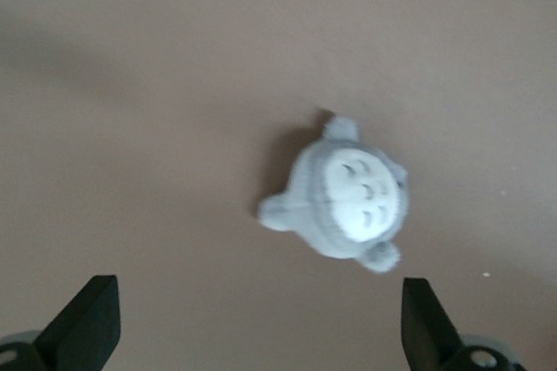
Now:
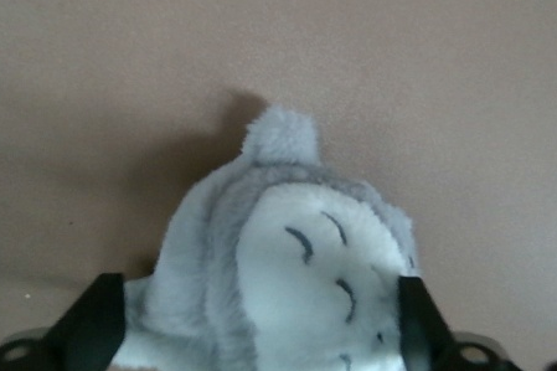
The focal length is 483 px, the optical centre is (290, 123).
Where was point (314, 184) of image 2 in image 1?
[355, 149]
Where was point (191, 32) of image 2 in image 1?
[301, 83]
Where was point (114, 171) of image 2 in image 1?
[267, 144]
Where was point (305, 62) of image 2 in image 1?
[352, 94]
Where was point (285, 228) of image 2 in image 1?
[343, 165]
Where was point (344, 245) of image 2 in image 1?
[367, 172]
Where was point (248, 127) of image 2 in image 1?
[325, 125]
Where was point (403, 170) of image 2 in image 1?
[401, 145]
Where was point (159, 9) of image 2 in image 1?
[288, 74]
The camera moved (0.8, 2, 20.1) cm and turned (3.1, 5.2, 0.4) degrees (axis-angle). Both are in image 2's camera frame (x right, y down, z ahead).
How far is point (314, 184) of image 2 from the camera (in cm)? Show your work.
In image 1: (355, 149)
Lens distortion: small
With the camera's turn undone = (355, 149) rotated by (-3.1, -5.2, -0.4) degrees = (311, 175)
Parallax in y = 175 - 184 = -9 px, too small to triangulate
Estimated depth: about 14.5 cm
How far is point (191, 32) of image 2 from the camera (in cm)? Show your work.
In image 1: (301, 83)
Lens distortion: small
With the camera's turn undone = (301, 83) rotated by (-3.1, -5.2, -0.4) degrees = (257, 109)
Parallax in y = 109 - 32 = 77 px
Pixels from centre = 109 - 123 = -14 px
Depth = (focal length * move down - pixels from centre * move ahead) / parallax = (483 * 2 - (-14) * 20.1) / 77 = (966 - (-281.4)) / 77 = 1247.4 / 77 = 16.2 cm
